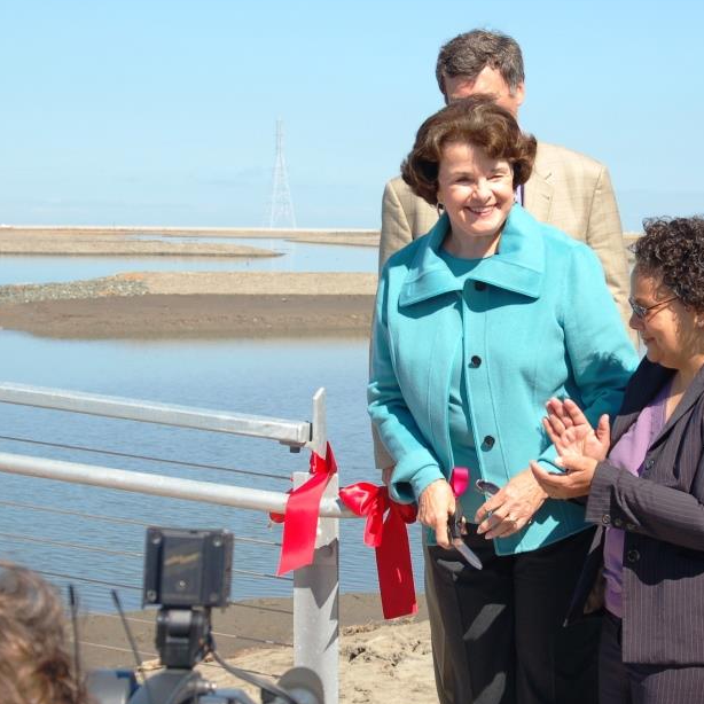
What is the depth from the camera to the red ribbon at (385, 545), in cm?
322.3
